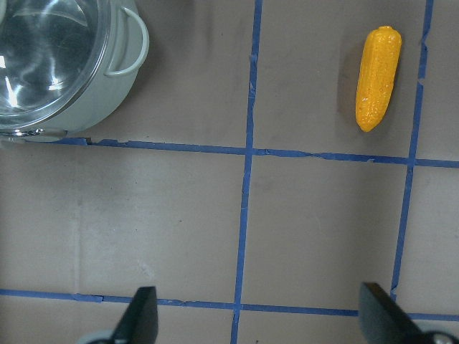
Query: Where do I need to move, side to side and up and down, to be pointing at the corn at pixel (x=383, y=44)? [centimetres] Answer in JSON. Count right and up as positive.
Result: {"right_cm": 18.2, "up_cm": 19.6}
